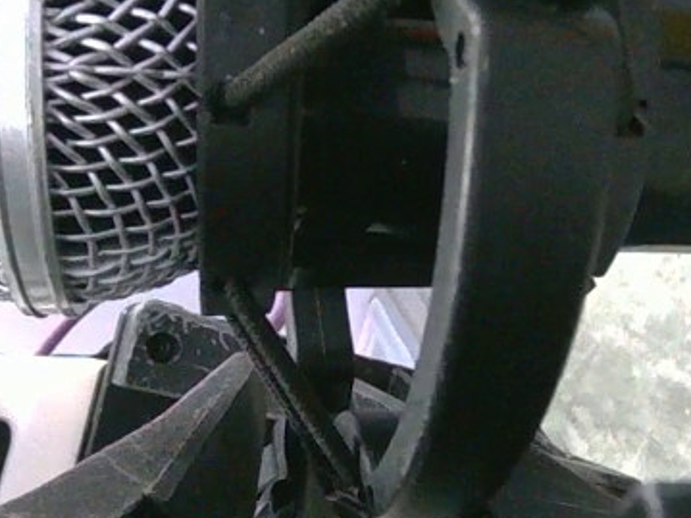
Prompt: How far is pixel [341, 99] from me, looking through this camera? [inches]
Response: approximately 3.6 inches

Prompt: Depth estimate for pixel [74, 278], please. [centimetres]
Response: approximately 9.9 centimetres

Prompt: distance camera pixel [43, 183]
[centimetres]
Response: approximately 9.1 centimetres

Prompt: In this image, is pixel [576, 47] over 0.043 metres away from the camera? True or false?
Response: true

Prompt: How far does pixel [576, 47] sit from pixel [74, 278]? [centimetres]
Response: approximately 6.3 centimetres

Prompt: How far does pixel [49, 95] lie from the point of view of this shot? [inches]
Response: approximately 3.5 inches

